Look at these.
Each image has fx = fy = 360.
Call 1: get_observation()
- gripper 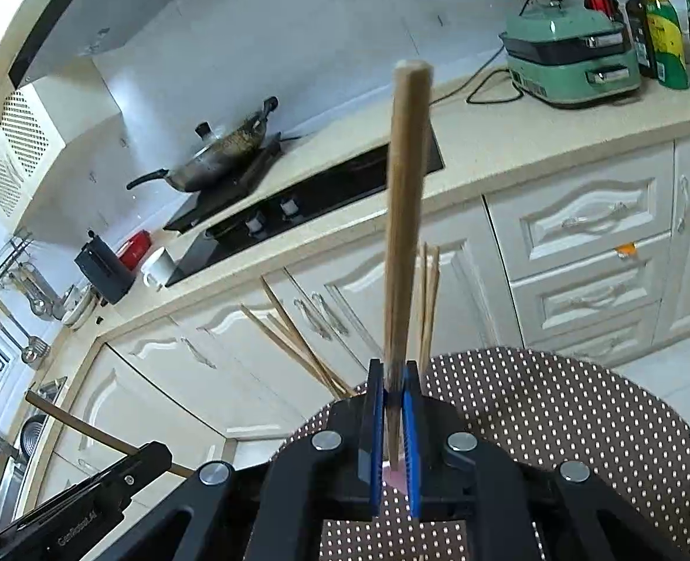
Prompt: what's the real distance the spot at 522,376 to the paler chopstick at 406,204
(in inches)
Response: 14.2 inches

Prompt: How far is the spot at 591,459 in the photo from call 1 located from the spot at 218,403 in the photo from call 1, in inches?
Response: 46.3 inches

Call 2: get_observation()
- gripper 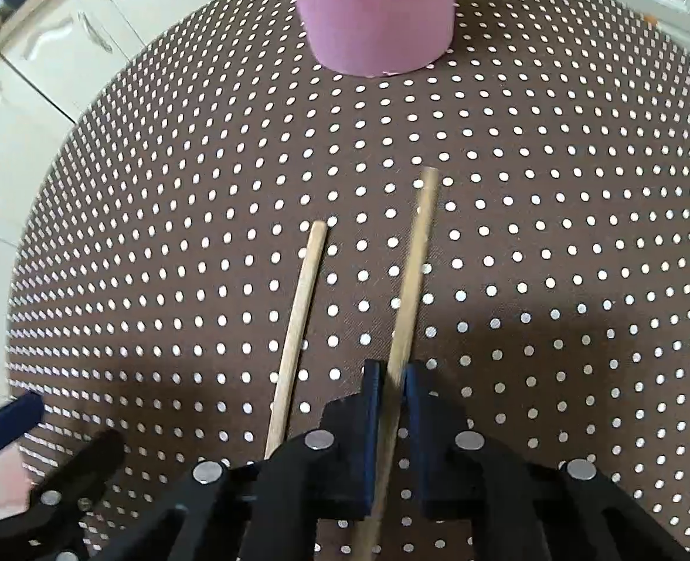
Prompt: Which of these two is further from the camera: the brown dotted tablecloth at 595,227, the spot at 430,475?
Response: the brown dotted tablecloth at 595,227

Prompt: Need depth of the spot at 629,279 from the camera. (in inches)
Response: 4.4 inches

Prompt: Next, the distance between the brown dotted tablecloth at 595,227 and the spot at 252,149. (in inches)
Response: 6.0 inches

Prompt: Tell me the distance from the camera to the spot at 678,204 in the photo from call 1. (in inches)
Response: 18.9 inches

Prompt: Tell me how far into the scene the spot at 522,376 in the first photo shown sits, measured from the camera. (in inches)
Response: 14.0 inches

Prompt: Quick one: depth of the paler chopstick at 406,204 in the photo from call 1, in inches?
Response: 2.7 inches

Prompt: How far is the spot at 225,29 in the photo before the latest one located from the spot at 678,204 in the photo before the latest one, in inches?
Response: 50.2 inches

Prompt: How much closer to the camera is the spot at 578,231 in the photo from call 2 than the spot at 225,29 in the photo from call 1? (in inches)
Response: 29.6 inches

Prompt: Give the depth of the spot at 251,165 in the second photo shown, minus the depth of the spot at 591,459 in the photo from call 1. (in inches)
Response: -3.8 inches

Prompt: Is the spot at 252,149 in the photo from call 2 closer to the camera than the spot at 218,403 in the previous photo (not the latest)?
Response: yes

